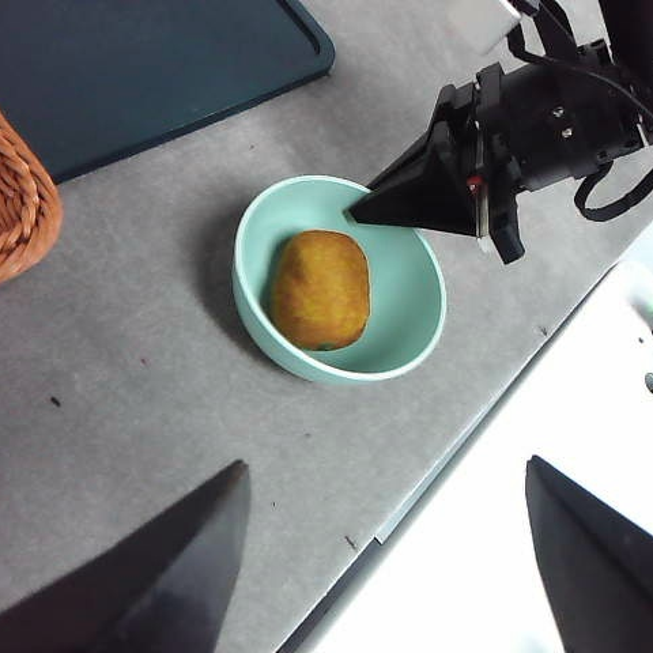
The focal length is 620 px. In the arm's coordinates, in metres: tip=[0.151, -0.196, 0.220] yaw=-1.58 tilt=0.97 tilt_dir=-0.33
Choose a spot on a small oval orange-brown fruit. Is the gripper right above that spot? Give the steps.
Small oval orange-brown fruit: at (319, 286)
Spot straight below the gripper: (202, 603)
Gap right in the image ≈ 0.027 m
Gap up in the image ≈ 0.147 m
Image right, in the arm's axes = (cos(yaw), sin(yaw)) = (cos(-1.58), sin(-1.58)) = (-0.009, -1.000)
Image up, in the arm's axes = (-sin(yaw), cos(yaw)) = (1.000, -0.009)
Move = gap right * image right + gap up * image up = 0.027 * (-0.009, -1.000) + 0.147 * (1.000, -0.009) = (0.147, -0.028) m
New position = tip + move = (0.151, -0.196) + (0.147, -0.028) = (0.298, -0.224) m
Length of the move = sqrt(0.147^2 + (-0.028)^2) = 0.150 m
Lined up (within 0.02 m)? 0.150 >= 0.02, so no
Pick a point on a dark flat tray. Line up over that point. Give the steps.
Dark flat tray: at (121, 67)
Spot straight below the gripper: (202, 603)
Gap right in the image ≈ -0.097 m
Gap up in the image ≈ 0.287 m
Image right, in the arm's axes = (cos(yaw), sin(yaw)) = (cos(-1.58), sin(-1.58)) = (-0.009, -1.000)
Image up, in the arm's axes = (-sin(yaw), cos(yaw)) = (1.000, -0.009)
Move = gap right * image right + gap up * image up = -0.097 * (-0.009, -1.000) + 0.287 * (1.000, -0.009) = (0.288, 0.094) m
New position = tip + move = (0.151, -0.196) + (0.288, 0.094) = (0.439, -0.102) m
Length of the move = sqrt(0.288^2 + 0.094^2) = 0.303 m
Lined up before the move (within 0.02 m)? 0.303 >= 0.02, so no
